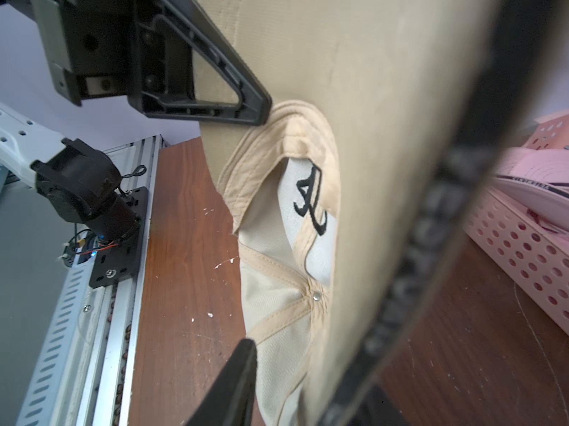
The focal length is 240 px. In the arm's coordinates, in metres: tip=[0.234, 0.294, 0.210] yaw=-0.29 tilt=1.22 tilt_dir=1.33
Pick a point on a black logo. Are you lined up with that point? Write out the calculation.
Black logo: pixel (310, 198)
Spot straight below the gripper: (308, 414)
Offset right in the picture ≈ 0.016 m
Offset up in the picture ≈ 0.068 m
Picture right, in the arm's axes = (cos(yaw), sin(yaw)) = (cos(-0.29), sin(-0.29)) = (0.958, -0.286)
Picture up, in the arm's axes = (-sin(yaw), cos(yaw)) = (0.286, 0.958)
Move = offset right * picture right + offset up * picture up = 0.016 * (0.958, -0.286) + 0.068 * (0.286, 0.958) = (0.035, 0.061) m
Goal = tip + move = (0.234, 0.294) + (0.035, 0.061) = (0.269, 0.355) m
Length of the move = sqrt(0.035^2 + 0.061^2) = 0.070 m
Lined up (within 0.02 m)? 0.070 >= 0.02, so no
